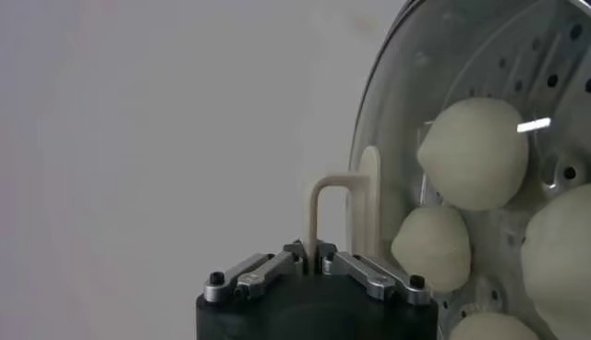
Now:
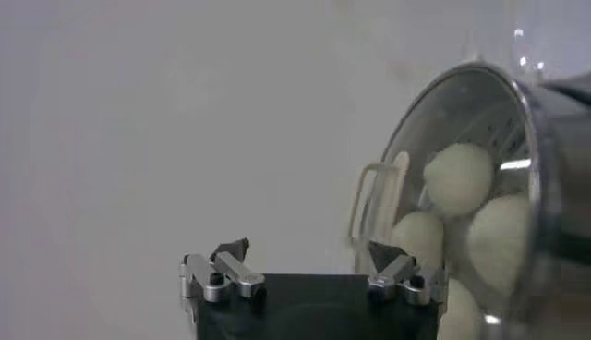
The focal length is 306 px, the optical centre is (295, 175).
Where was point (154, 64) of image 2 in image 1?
[52, 106]
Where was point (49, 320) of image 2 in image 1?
out of view
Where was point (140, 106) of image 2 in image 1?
[52, 164]
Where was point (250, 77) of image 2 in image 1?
[175, 84]
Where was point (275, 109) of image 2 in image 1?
[217, 114]
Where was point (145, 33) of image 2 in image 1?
[26, 72]
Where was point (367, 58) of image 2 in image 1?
[308, 17]
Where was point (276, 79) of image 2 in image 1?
[207, 78]
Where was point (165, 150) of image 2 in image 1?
[100, 206]
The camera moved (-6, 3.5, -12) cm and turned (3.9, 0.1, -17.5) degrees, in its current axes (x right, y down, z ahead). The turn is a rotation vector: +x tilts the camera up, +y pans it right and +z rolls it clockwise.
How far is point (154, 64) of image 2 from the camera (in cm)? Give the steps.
Match in image 1: (52, 106)
Lens distortion: small
Corrected for the turn = (52, 106) rotated by (-3.9, -0.1, 17.5) degrees = (84, 59)
Disparity in x = 84 - 154 = -70 px
Pixels from centre = 84 - 295 = -211 px
Depth = (focal length · move right - pixels from centre · move ahead) / disparity = (306 · (-6) - (-211) · (-12)) / (-70) = (-1836 - 2532) / (-70) = -4368 / (-70) = 62.4 cm
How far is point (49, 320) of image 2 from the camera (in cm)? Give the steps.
Match in image 1: out of view, so can't triangulate
Depth by eye ≈ 53.9 cm
